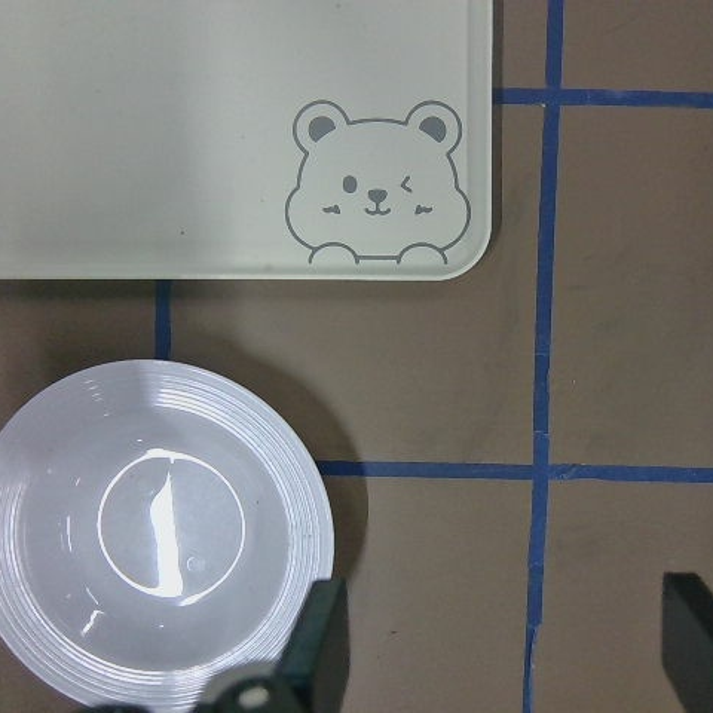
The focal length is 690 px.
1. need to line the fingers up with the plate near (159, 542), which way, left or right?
Left, no doubt.
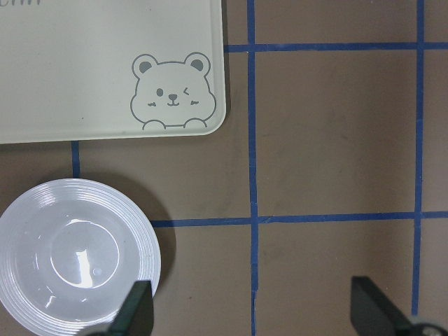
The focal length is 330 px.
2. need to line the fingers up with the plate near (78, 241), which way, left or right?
Left, no doubt.
